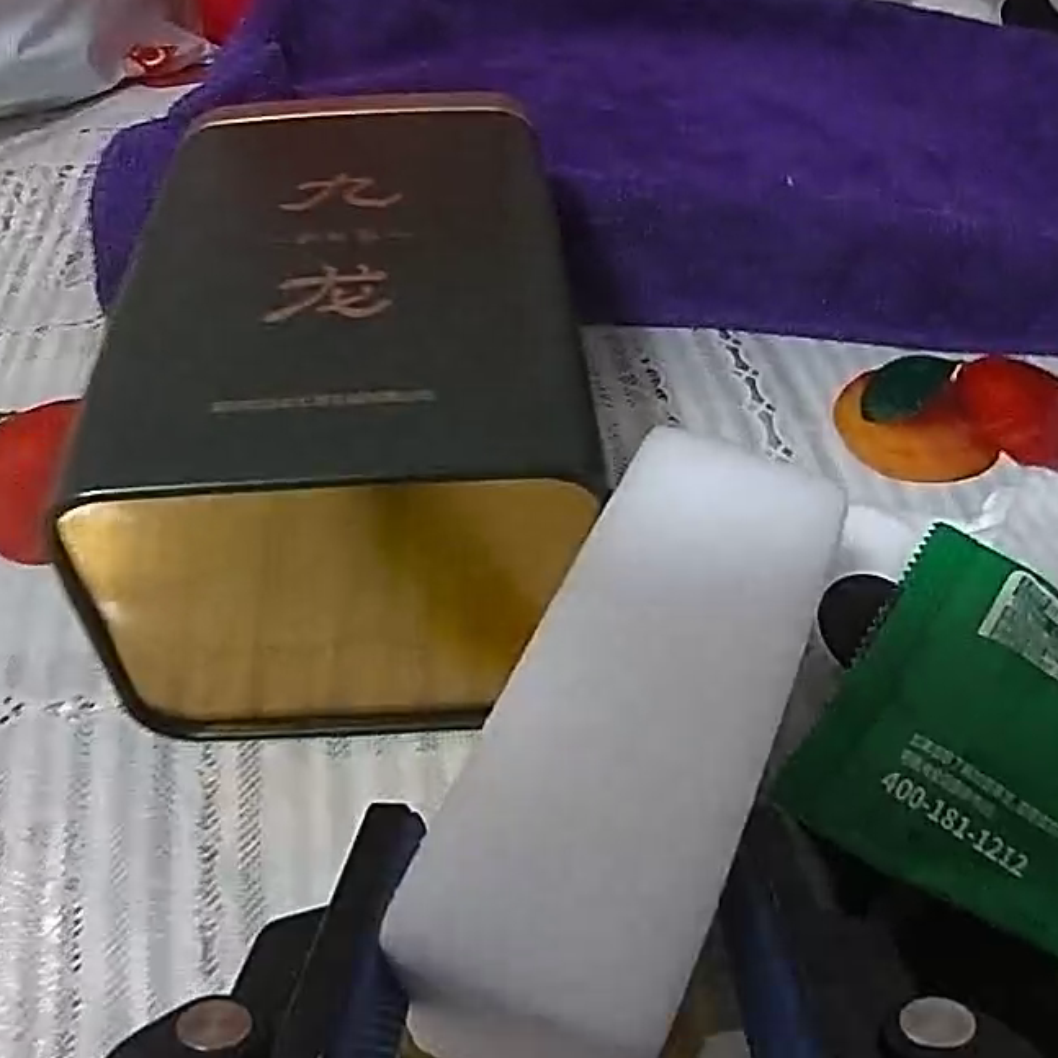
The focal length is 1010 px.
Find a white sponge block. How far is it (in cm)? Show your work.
Pixel: (622, 751)
Edge pixels: (495, 705), (743, 827)
Apparent span = √((743 - 495)² + (827 - 705)²) = 276 px
Actual span ≈ 2.9 cm
Distance = focal length × actual span / apparent span = 1010 × 2.9 / 276 = 10.6 cm
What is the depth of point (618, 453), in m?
0.22
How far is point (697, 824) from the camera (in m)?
0.10
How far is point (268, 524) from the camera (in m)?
0.13
